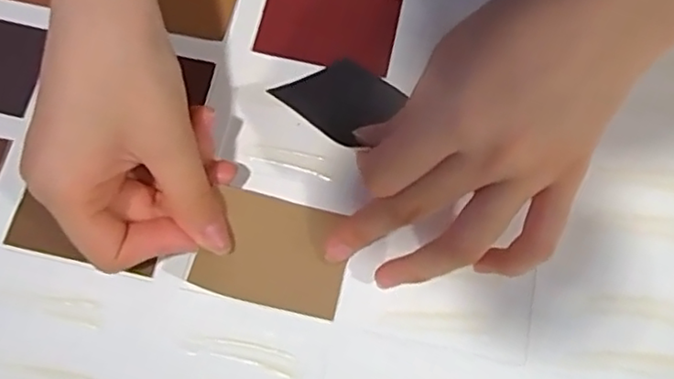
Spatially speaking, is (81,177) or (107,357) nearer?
(81,177)

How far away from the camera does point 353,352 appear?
26.7cm

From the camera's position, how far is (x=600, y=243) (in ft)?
0.915

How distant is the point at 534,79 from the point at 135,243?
16.6 centimetres

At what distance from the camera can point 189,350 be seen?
10.48 inches

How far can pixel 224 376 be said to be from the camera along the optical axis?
0.863 ft

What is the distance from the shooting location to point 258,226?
287 mm

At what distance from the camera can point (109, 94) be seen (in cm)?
23.2

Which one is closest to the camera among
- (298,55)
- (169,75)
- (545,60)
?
(545,60)

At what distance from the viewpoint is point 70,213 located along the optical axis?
0.235 meters

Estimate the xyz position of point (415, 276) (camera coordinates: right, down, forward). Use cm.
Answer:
(3.2, 3.6, 25.4)

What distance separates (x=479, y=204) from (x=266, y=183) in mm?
101

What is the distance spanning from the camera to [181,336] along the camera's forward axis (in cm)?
26.8

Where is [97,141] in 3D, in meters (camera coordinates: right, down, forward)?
(-0.088, -0.018, 0.231)

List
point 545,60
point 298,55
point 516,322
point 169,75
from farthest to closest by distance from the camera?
point 298,55 → point 516,322 → point 169,75 → point 545,60

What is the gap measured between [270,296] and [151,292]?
0.170ft

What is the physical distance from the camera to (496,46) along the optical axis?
0.731 ft

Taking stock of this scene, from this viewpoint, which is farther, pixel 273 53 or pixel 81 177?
pixel 273 53

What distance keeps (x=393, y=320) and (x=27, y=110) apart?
0.197 meters

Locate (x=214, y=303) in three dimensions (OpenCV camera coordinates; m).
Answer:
(-0.054, 0.050, 0.274)

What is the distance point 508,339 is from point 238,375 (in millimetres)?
116

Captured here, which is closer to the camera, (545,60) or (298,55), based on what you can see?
(545,60)

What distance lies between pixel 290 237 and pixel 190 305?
0.053m
